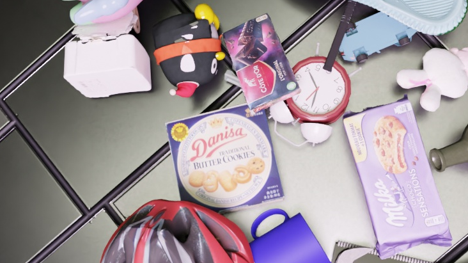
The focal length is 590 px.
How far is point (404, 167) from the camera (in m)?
0.76
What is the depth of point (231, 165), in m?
0.81
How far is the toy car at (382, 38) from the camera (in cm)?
82.6
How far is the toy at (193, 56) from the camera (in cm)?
83.1
